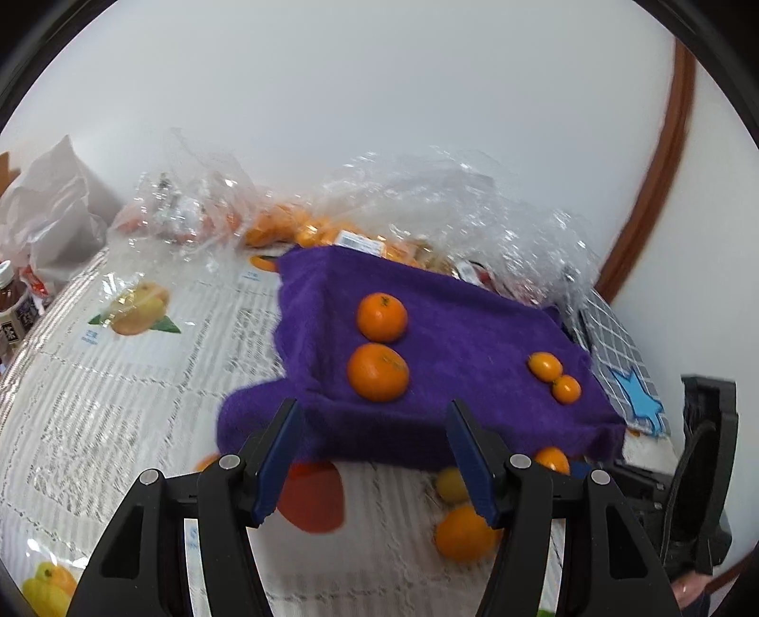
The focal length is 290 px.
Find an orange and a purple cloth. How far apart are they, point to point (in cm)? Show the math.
Orange: pixel (378, 373), depth ≈ 18.3 cm
Purple cloth: pixel (467, 343), depth ≈ 29.8 cm
Difference in the image plane ≈ 9.7 cm
Depth difference = 29.8 - 18.3 = 11.5 cm
Total distance = sqrt(difference in the image plane^2 + depth difference^2) = sqrt(9.7^2 + 11.5^2) = 15.0 cm
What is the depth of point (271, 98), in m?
0.292
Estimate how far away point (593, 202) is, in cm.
45.8
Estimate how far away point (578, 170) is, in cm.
41.2
